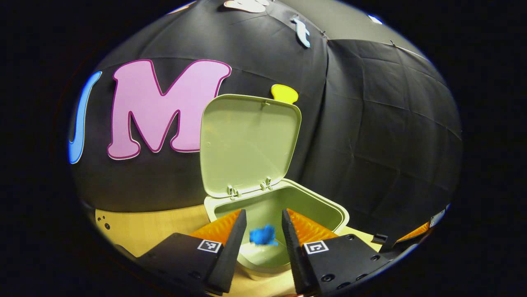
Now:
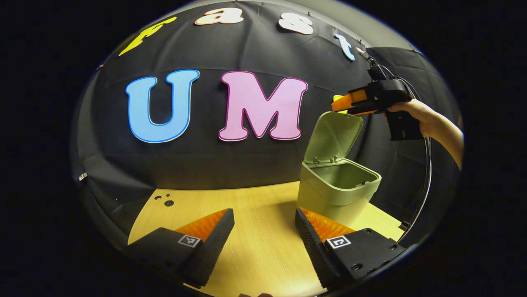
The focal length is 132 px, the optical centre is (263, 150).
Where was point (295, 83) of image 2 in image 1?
[211, 66]
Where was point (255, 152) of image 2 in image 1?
[157, 172]
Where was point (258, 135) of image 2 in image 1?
[154, 149]
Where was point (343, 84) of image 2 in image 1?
[288, 71]
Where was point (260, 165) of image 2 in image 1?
[170, 188]
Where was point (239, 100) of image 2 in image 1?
[124, 101]
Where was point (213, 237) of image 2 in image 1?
on the gripper
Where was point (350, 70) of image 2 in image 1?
[301, 57]
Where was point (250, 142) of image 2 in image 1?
[148, 159]
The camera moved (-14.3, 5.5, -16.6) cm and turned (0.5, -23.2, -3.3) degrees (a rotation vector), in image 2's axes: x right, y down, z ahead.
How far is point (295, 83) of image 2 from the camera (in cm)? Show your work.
Match in image 1: (211, 66)
Lens distortion: too large to triangulate
Estimated depth ~ 47.1 cm
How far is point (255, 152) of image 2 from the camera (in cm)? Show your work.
Match in image 1: (157, 172)
Lens distortion: too large to triangulate
Estimated depth ~ 55.5 cm
